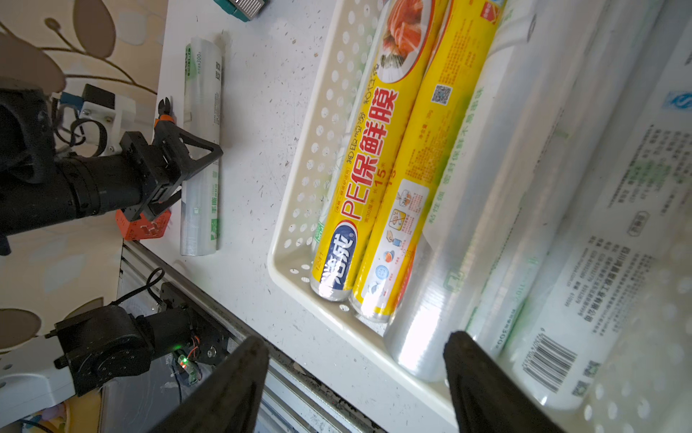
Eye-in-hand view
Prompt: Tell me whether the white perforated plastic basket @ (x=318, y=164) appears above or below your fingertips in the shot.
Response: Above.

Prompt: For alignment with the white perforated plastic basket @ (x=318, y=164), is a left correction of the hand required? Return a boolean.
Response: True

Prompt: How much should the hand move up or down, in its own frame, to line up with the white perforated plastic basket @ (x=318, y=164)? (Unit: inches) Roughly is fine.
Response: Up 1 in.

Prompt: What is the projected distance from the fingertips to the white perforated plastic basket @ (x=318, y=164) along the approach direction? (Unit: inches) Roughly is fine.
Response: Roughly 6 in.

